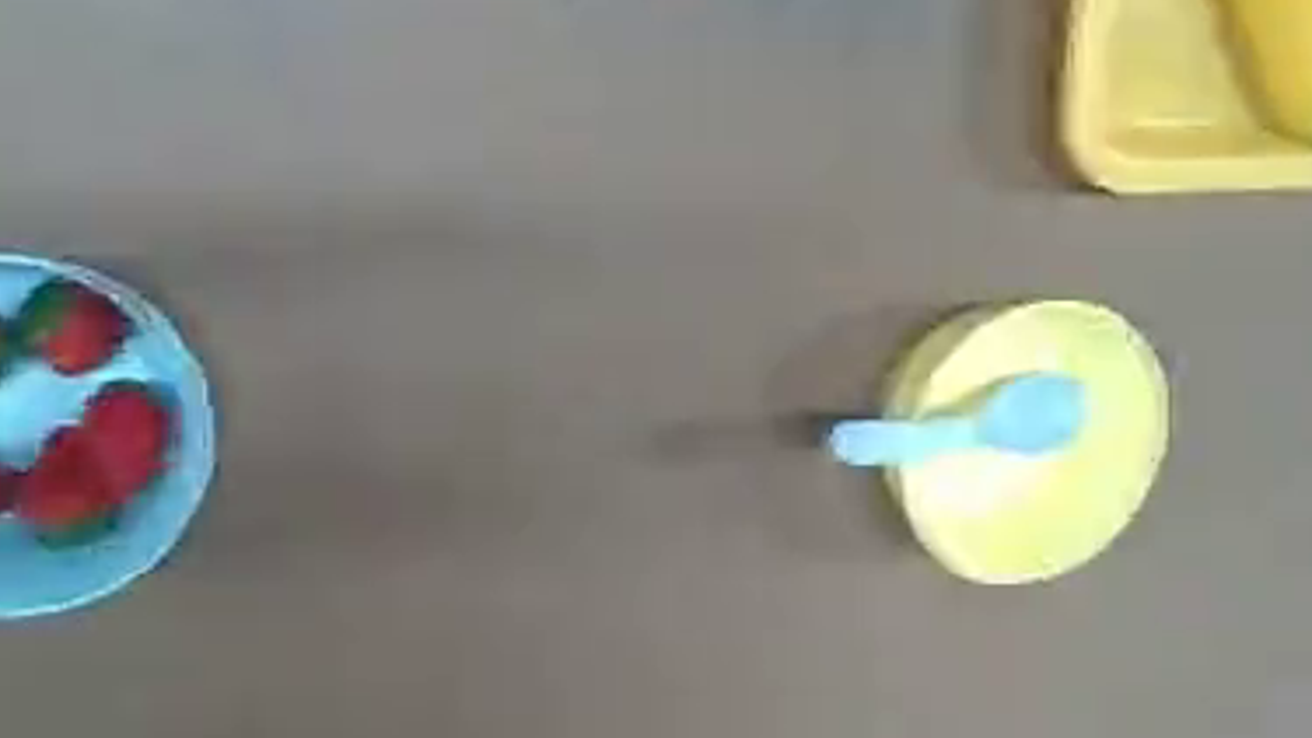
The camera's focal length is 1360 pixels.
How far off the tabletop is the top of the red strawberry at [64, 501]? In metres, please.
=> Approx. 0.046 m.
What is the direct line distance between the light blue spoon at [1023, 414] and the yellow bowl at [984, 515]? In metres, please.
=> Approx. 0.049 m.
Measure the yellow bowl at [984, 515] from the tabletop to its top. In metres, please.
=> Approx. 0.046 m.
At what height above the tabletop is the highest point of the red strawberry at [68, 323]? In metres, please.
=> Approx. 0.035 m.
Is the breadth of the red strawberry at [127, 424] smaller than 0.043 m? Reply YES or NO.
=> YES.
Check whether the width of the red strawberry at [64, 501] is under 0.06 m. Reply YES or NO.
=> YES.
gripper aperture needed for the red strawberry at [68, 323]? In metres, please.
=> Approx. 0.029 m.
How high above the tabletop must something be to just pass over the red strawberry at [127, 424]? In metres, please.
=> Approx. 0.041 m.
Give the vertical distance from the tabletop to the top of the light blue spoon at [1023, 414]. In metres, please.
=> Approx. 0.055 m.
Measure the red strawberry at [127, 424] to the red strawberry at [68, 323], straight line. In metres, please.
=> Approx. 0.037 m.
